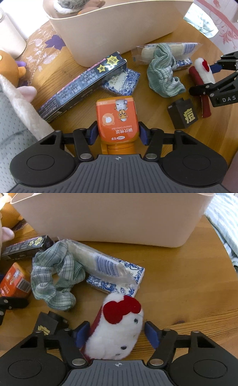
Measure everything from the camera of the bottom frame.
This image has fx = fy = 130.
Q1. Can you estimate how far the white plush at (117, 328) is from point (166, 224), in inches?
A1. about 5.5 in

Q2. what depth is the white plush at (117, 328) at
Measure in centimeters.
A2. about 12.3 cm

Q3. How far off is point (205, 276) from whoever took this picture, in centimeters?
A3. about 18.1 cm

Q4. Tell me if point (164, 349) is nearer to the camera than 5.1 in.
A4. yes

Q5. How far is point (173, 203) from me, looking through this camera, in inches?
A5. about 4.4 in

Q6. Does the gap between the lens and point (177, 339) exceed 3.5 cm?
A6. yes

